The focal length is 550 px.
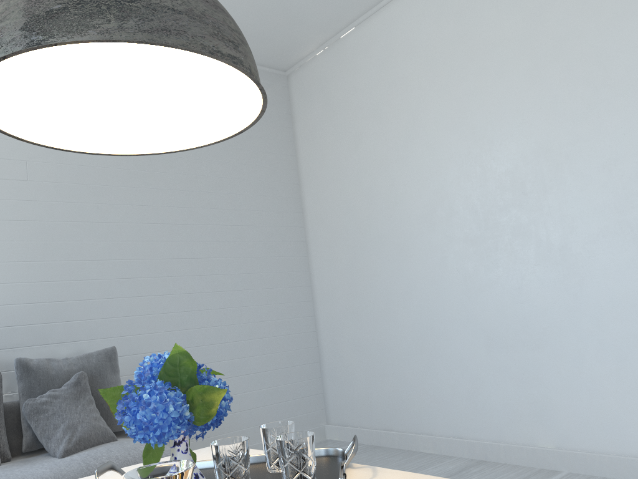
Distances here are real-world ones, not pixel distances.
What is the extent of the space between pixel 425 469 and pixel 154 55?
336 centimetres

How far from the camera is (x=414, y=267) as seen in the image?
442 cm

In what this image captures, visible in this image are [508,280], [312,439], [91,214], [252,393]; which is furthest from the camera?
[252,393]

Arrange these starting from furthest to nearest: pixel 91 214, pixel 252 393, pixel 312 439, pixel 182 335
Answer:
pixel 252 393, pixel 182 335, pixel 91 214, pixel 312 439

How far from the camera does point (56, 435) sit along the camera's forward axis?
3.11 metres

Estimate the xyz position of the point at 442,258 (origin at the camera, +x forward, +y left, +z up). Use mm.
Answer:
(4197, -940, -68)

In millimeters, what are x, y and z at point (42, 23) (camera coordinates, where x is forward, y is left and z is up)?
(919, 461, 376)

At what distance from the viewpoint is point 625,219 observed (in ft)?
10.4

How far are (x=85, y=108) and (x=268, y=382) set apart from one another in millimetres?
3868

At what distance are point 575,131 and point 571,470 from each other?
2090mm

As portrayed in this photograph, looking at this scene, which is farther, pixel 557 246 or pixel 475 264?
pixel 475 264

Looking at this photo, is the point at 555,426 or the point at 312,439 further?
the point at 555,426

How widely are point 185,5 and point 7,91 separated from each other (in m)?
0.52

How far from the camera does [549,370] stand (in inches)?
140

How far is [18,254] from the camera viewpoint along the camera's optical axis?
387 centimetres

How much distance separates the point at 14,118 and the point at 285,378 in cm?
411

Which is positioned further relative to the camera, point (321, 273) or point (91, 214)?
point (321, 273)

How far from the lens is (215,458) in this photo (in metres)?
1.30

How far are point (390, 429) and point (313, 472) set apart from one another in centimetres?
355

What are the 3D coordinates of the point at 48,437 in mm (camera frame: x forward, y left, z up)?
(3116, 1524, -1059)

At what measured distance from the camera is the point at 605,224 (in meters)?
3.26

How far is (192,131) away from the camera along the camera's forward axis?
1.48 m

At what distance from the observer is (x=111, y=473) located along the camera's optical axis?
1.70 m
